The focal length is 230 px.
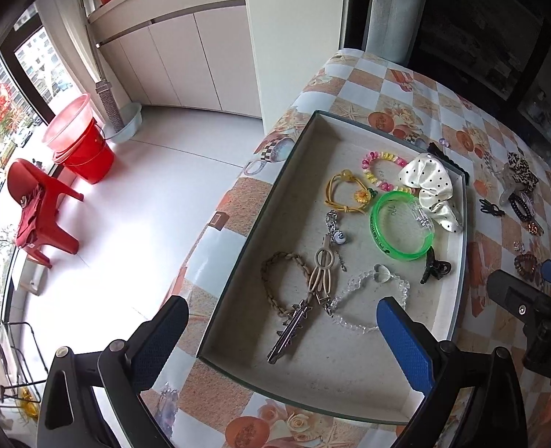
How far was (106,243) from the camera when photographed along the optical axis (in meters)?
0.882

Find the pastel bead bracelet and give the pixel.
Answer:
(382, 164)

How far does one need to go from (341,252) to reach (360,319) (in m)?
0.067

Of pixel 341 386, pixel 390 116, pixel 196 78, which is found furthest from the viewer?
pixel 196 78

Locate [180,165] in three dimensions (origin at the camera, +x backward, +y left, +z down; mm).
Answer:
(-1013, 465, -289)

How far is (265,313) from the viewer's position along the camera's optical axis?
0.633ft

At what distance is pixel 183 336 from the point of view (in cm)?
19.2

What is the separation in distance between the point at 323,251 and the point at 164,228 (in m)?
0.861

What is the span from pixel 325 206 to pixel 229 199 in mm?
108

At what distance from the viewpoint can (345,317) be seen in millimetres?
187

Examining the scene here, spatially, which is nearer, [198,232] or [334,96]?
[334,96]

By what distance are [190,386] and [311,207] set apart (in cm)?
22.3

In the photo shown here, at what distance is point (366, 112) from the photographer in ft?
0.976

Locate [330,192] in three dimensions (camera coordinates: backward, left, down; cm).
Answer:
(-23.4, -5.8, -3.4)

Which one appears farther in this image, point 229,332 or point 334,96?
point 334,96

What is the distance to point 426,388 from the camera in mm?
49

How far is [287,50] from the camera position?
49.6cm

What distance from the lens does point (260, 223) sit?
0.201 meters
